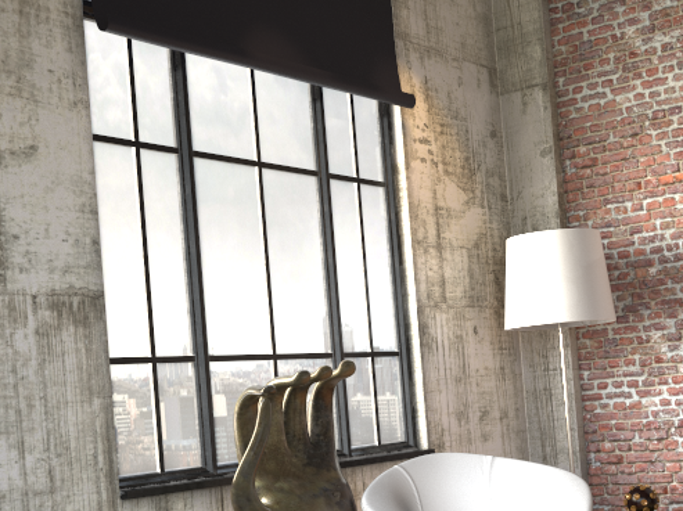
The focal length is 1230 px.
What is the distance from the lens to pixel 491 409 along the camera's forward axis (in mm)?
8048

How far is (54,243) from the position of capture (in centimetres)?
533

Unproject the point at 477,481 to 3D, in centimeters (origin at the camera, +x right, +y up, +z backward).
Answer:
(61, -100, -541)

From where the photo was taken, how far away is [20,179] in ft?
17.2

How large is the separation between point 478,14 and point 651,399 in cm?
286

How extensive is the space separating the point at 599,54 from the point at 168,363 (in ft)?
13.1

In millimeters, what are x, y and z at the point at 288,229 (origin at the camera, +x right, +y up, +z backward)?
(-289, 141, -6797)

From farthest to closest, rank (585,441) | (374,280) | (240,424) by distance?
(585,441), (374,280), (240,424)

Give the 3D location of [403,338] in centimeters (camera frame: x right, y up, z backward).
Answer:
(38, -51, -749)

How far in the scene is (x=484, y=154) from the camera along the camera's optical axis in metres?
8.41

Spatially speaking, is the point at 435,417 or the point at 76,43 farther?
the point at 435,417

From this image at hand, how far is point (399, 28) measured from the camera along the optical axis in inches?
306

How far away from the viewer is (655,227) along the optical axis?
26.4 ft

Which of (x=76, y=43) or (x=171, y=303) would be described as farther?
(x=171, y=303)

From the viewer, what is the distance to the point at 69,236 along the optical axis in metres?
5.41

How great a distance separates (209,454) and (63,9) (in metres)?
2.19

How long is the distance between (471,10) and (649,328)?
246 centimetres

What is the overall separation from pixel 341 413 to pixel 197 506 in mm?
1360

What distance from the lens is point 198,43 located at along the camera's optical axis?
6.07 meters

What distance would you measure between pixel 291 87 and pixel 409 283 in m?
1.41

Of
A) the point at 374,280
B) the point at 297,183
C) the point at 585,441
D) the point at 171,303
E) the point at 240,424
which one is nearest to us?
the point at 240,424

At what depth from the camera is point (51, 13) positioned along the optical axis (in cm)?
553
